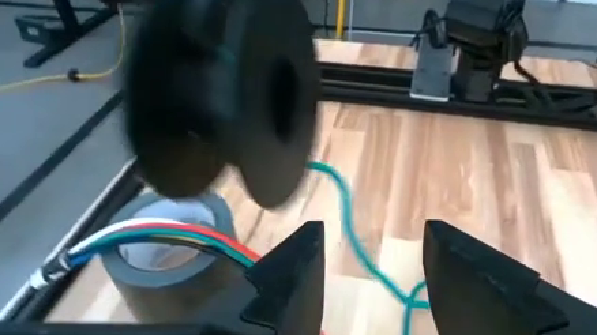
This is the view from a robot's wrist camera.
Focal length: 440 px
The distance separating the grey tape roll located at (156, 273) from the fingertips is 0.26 metres.
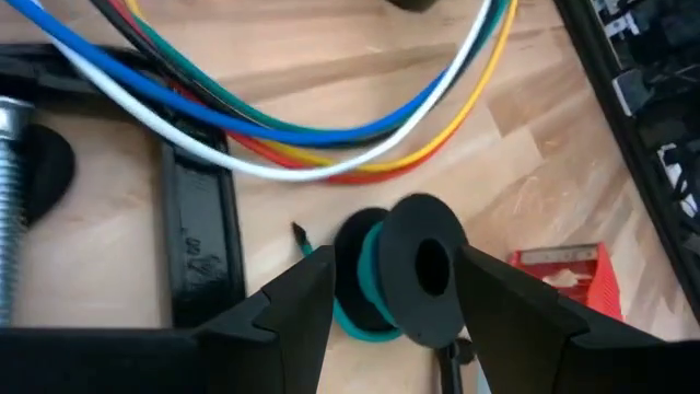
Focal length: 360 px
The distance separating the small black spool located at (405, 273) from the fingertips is 0.04 metres.
